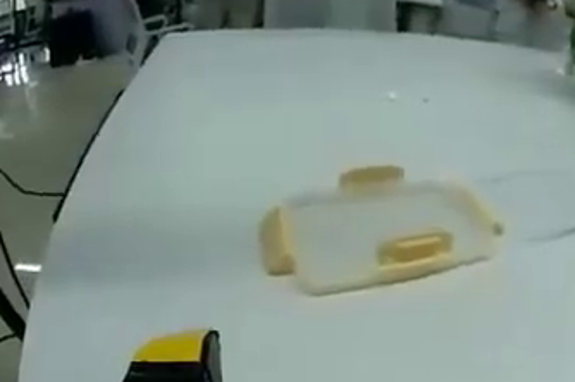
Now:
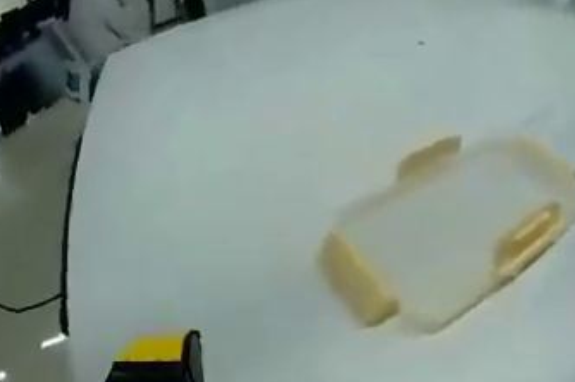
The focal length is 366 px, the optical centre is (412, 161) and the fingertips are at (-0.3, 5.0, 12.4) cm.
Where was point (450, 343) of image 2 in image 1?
[322, 307]
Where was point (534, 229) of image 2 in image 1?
[421, 246]
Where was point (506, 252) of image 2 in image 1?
[389, 254]
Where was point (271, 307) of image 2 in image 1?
[210, 241]
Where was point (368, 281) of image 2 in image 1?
[282, 243]
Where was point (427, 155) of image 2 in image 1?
[371, 174]
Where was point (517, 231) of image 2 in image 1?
[403, 240]
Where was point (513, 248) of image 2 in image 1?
[397, 253]
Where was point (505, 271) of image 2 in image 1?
[385, 269]
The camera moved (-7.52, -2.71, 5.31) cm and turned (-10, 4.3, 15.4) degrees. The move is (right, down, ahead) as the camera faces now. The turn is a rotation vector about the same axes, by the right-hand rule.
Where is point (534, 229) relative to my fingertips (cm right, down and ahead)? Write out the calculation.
Same point in image 1: (421, 246)
Lens distortion: small
Corrected for the turn = (421, 246) rotated by (10, -4.3, -15.4) degrees = (407, 180)
Shift in x = 407 − 534 = -127 px
Pixels from centre = 407 − 412 = -5 px
Depth = (focal length × move right − pixels from centre × move ahead) / shift = (366 × (-7.52) − (-5) × 5.31) / (-127) = (-2752.32 − (-26.55)) / (-127) = -2725.77 / (-127) = 21.5 cm
Right of the camera ≈ 7.5 cm
Down from the camera ≈ 4.2 cm
From the fingertips = (right, down, depth) − fingertips = (7.5, 4.2, 21.5) − (-0.3, 5.0, 12.4) = (7.8, -0.8, 9.1) cm
Between the fingers? no
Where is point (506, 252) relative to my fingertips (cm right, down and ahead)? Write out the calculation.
Same point in image 1: (389, 254)
Lens distortion: small
Corrected for the turn = (389, 254) rotated by (10, -4.3, -15.4) degrees = (379, 196)
Shift in x = 379 − 506 = -127 px
Pixels from centre = 379 − 412 = -33 px
Depth = (focal length × move right − pixels from centre × move ahead) / shift = (366 × (-7.52) − (-33) × 5.31) / (-127) = (-2752.32 − (-175.23)) / (-127) = -2577.09 / (-127) = 20.3 cm
Right of the camera ≈ 5.5 cm
Down from the camera ≈ 5.3 cm
From the fingertips = (right, down, depth) − fingertips = (5.5, 5.3, 20.3) − (-0.3, 5.0, 12.4) = (5.8, 0.3, 7.9) cm
Between the fingers? no
